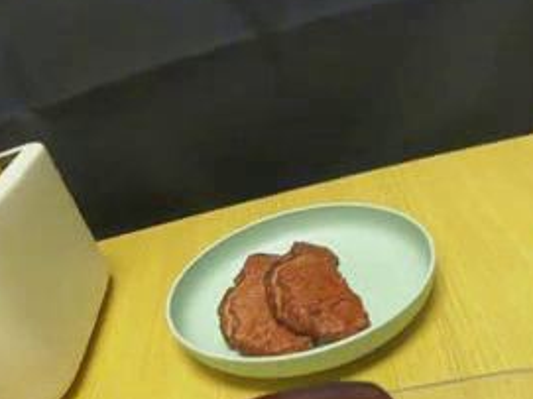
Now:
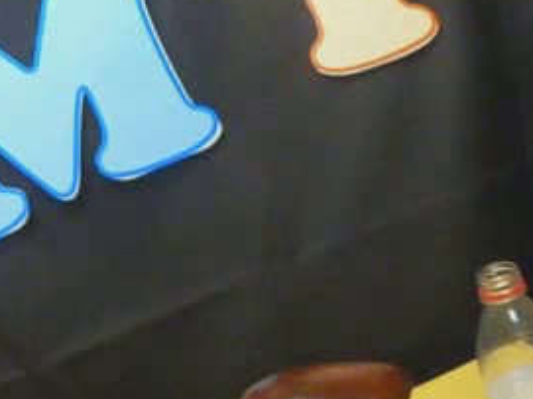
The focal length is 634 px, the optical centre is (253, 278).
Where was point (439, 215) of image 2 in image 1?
out of view
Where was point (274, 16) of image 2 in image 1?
out of view
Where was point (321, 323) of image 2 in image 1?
out of view
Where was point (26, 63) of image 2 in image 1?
out of view
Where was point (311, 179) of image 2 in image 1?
out of view
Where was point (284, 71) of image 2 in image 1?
out of view
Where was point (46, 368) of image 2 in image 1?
[280, 47]
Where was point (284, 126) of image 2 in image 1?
out of view
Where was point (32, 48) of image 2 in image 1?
out of view
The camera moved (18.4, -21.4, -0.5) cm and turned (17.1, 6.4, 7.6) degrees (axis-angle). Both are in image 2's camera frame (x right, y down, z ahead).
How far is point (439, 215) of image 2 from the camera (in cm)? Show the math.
In image 1: out of view, so can't triangulate
Depth ≈ 76.7 cm
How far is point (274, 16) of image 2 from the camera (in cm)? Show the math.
In image 1: out of view, so can't triangulate
Depth ≈ 70.7 cm
